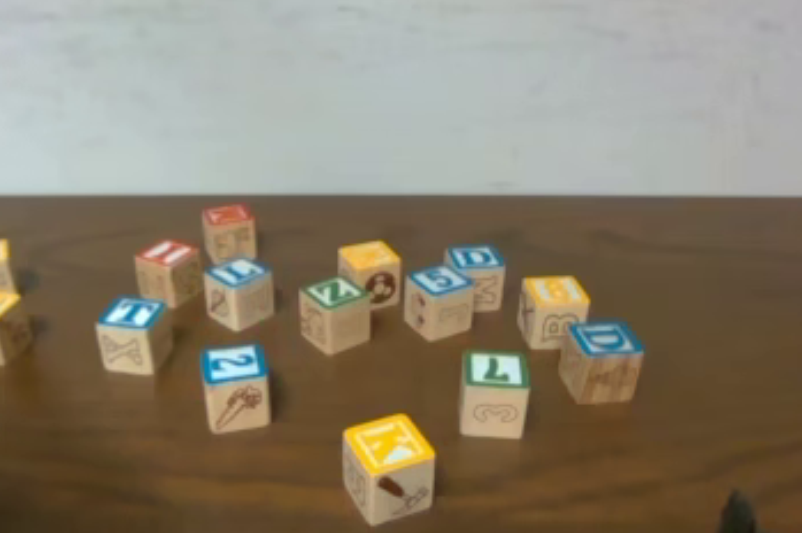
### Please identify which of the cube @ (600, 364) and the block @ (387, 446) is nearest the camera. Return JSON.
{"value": "block"}

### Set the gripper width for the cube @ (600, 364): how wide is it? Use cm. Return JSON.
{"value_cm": 3.9}

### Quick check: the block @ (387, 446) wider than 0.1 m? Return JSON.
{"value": false}

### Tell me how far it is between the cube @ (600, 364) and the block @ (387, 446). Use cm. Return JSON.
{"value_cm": 12.8}

